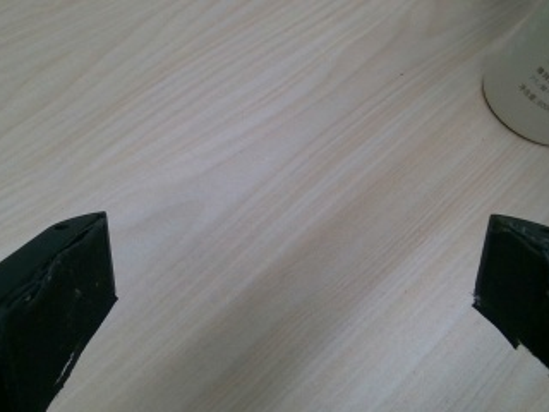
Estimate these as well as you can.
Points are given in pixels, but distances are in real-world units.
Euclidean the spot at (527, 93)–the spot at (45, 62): 29.2 centimetres
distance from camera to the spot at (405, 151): 22.7 centimetres
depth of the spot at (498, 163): 23.1 centimetres
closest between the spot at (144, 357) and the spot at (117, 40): the spot at (144, 357)
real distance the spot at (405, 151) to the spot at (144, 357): 18.2 centimetres
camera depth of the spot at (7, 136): 20.5 centimetres
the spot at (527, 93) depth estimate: 22.1 centimetres
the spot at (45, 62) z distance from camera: 22.7 centimetres
